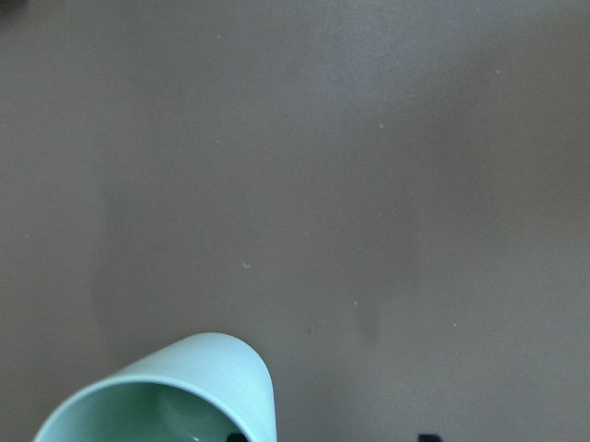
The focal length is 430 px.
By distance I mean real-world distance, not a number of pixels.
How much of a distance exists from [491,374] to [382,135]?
12.4cm

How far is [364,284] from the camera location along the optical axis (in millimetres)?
203

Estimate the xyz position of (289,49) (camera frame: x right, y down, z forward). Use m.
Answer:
(-0.003, -0.081, 0.202)

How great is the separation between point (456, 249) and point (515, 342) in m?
0.052

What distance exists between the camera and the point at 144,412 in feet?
0.645

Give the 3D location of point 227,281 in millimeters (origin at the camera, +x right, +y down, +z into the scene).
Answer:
(-33, 30, 206)

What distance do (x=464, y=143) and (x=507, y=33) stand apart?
55 mm

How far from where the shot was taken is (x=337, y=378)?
204 millimetres

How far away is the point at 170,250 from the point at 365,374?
11.1cm

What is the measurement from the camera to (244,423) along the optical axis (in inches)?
5.52

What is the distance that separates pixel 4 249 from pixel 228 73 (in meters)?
0.140

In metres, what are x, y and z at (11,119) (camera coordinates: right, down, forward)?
(-0.140, -0.049, 0.209)

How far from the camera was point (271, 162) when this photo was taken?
20.3 cm

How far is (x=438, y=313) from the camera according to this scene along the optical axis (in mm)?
201

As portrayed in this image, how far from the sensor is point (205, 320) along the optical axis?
0.677 feet

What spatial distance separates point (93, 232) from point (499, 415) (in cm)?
21.3

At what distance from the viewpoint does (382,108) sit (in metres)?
0.201

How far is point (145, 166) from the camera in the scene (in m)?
0.206
